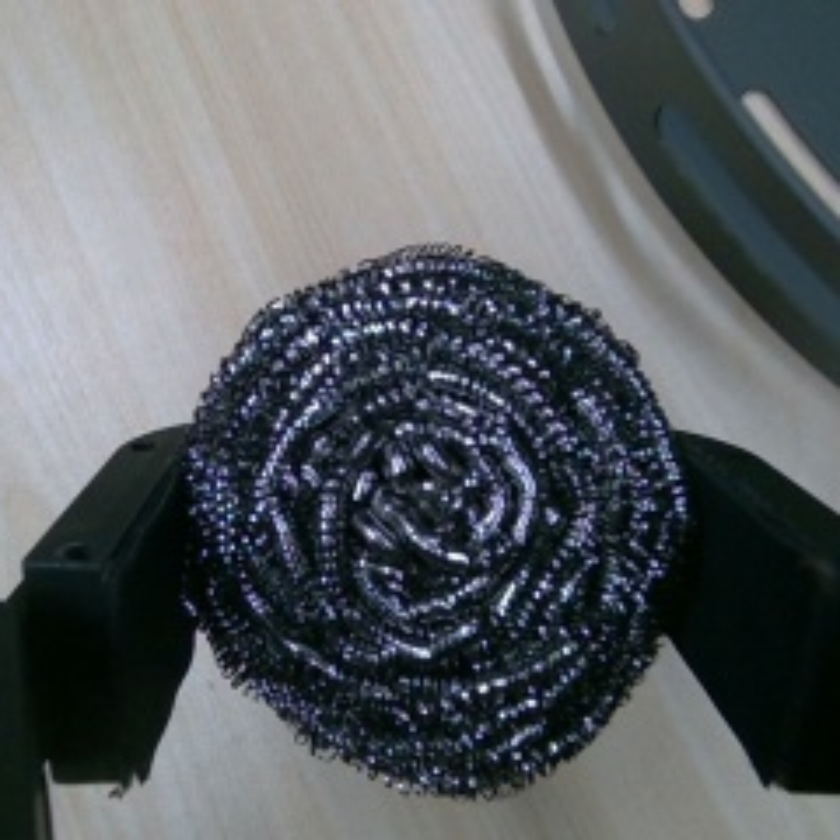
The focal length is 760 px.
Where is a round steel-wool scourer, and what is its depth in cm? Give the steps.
Location: (432, 463)
Edges: (315, 751), (545, 291)
Span in the image = sqrt((545 - 315)**2 + (751 - 291)**2) = 514 px
True span ~ 5.5 cm
Depth = focal length * true span / span in the image = 760 * 5.5 / 514 = 8.1 cm
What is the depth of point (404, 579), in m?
0.08
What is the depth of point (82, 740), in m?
0.07
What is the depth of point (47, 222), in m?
0.18
